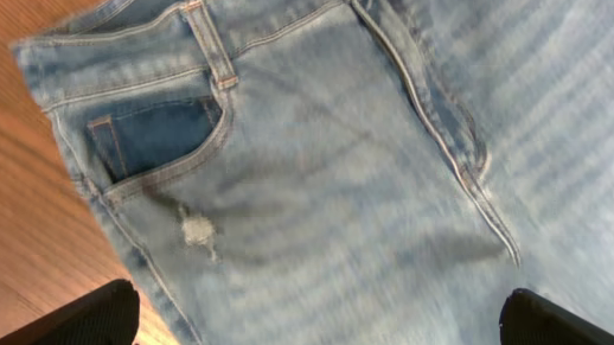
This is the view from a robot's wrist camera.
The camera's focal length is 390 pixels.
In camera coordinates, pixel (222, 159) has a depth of 24.6 cm.
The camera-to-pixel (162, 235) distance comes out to 24.6 cm.
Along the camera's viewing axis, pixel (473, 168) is 26.2 cm out.
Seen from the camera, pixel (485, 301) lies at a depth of 27.0 cm.
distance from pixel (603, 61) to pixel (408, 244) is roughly 19.5 cm
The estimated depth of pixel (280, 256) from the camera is 25.4 cm.
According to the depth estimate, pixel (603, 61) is 26.6 cm from the camera.
